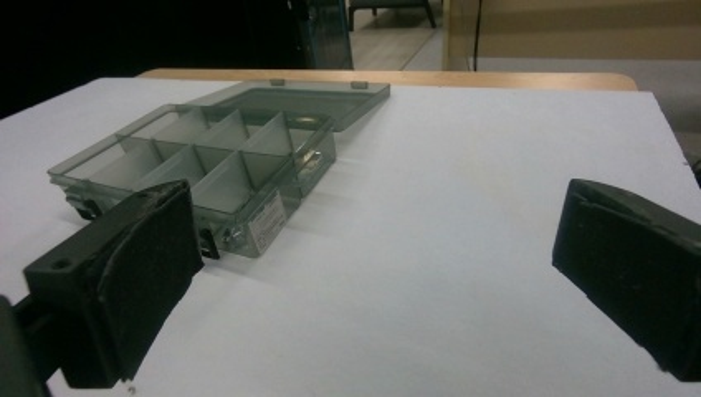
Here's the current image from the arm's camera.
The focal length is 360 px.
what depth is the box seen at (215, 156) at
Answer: 28.3cm
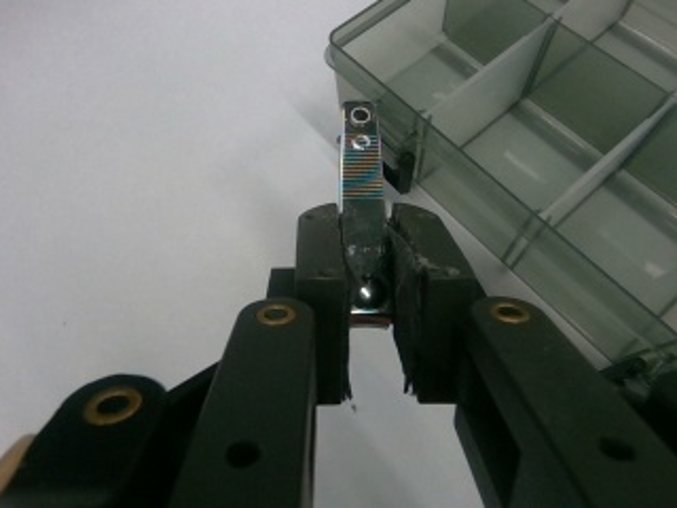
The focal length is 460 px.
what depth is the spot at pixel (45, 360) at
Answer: 17.1cm
